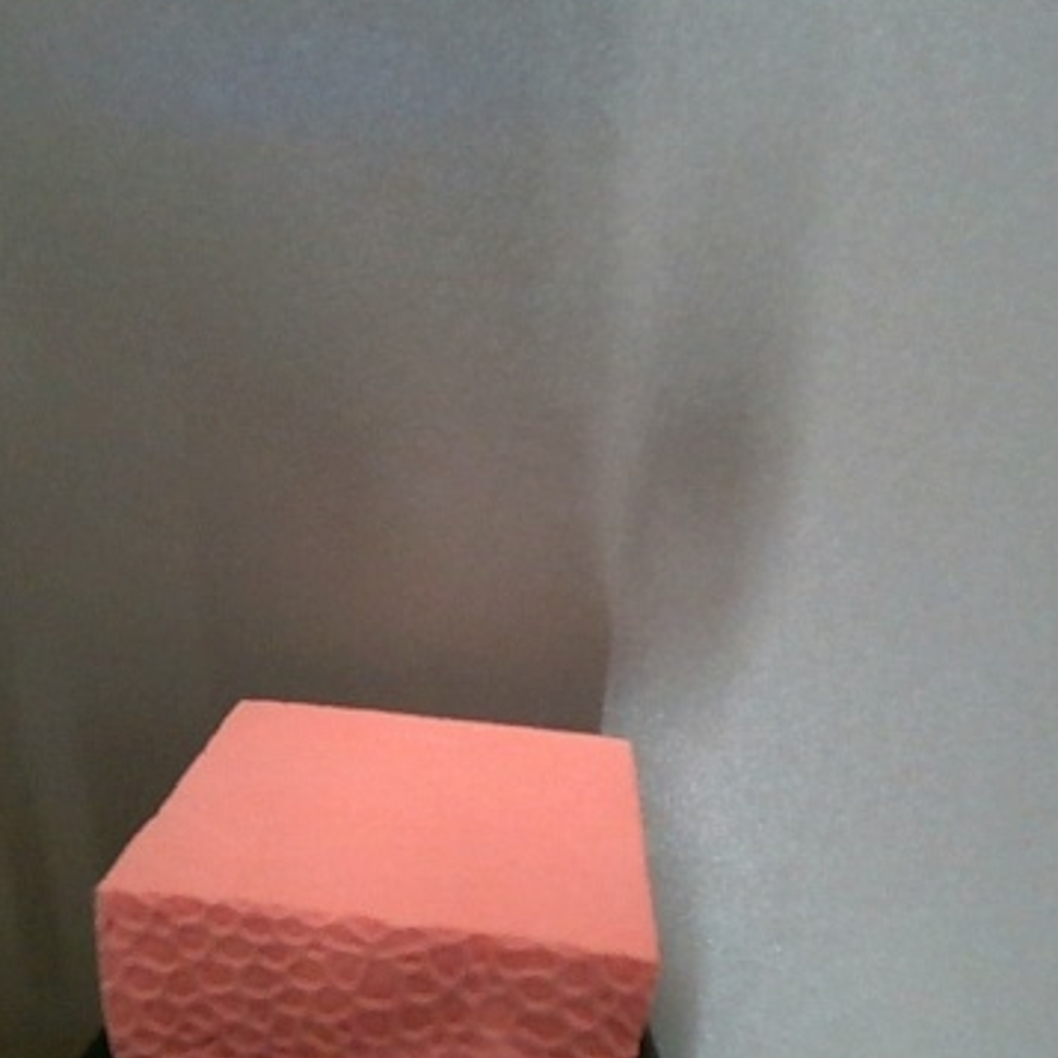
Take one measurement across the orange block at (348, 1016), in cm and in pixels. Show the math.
Physical size ≈ 5.7 cm
Endpoints: (108, 1016), (644, 1016)
Apparent size = 644 − 108 = 536 px
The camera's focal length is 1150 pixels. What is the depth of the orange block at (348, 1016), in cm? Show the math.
Distance = focal length × physical size / apparent size = 1150 × 5.7 / 536 = 12.2 cm
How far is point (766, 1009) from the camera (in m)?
0.203
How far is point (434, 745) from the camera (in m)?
0.156
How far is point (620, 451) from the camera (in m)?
0.176
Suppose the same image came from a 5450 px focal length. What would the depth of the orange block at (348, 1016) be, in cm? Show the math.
Distance = focal length × physical size / apparent size = 5450 × 5.7 / 536 = 58.0 cm
